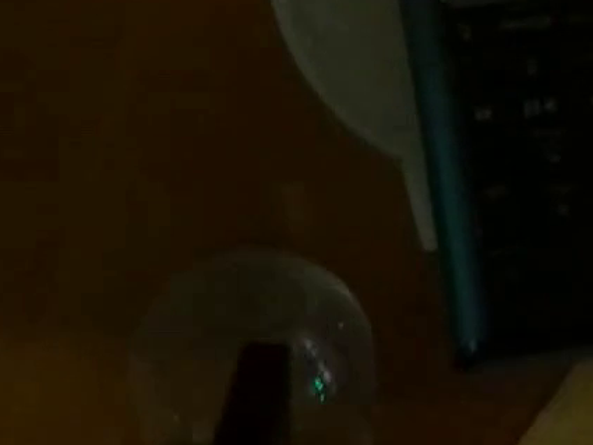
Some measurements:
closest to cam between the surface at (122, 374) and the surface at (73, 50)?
surface at (73, 50)
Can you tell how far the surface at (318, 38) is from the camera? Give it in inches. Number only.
8.9
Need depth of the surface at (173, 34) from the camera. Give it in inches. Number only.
13.6
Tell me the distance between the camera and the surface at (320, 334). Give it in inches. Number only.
15.8
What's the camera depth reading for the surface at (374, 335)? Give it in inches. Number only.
17.4
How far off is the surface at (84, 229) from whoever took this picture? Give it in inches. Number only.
15.3
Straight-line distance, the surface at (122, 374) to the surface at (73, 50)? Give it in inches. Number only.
6.0
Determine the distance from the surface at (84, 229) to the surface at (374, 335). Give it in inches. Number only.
5.2
